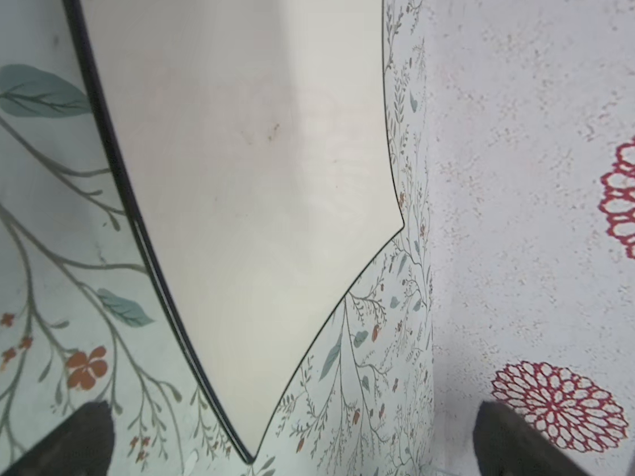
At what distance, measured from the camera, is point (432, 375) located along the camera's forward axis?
63.0 centimetres

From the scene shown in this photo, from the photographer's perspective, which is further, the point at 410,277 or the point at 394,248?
the point at 410,277

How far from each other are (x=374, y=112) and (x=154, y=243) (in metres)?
0.216

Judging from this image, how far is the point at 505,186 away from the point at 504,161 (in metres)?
0.032

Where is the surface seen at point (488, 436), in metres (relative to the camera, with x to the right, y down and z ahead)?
(0.041, 0.045, 0.100)

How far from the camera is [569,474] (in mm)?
77

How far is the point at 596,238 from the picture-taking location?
1.512 ft

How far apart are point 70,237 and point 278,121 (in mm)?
118

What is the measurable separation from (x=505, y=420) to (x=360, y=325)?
0.261m

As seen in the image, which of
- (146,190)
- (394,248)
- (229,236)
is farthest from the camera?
(394,248)

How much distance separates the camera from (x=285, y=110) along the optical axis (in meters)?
0.210

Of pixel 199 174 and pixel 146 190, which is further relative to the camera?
pixel 199 174

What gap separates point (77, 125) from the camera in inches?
4.74

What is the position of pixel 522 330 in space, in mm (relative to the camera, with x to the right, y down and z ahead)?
(293, 122, 583)

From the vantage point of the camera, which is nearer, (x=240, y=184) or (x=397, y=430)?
(x=240, y=184)

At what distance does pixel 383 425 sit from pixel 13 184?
1.434 feet

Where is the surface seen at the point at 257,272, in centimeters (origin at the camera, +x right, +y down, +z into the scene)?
(-3.5, 1.7, 21.4)

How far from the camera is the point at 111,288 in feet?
0.466

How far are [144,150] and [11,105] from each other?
0.044 metres

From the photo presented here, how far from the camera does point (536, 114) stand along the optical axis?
41.8 centimetres

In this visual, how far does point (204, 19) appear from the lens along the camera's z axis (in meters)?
0.155

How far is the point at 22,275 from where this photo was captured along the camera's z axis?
11.6 centimetres

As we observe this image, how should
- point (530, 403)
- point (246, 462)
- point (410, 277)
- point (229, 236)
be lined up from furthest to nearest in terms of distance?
1. point (530, 403)
2. point (410, 277)
3. point (246, 462)
4. point (229, 236)
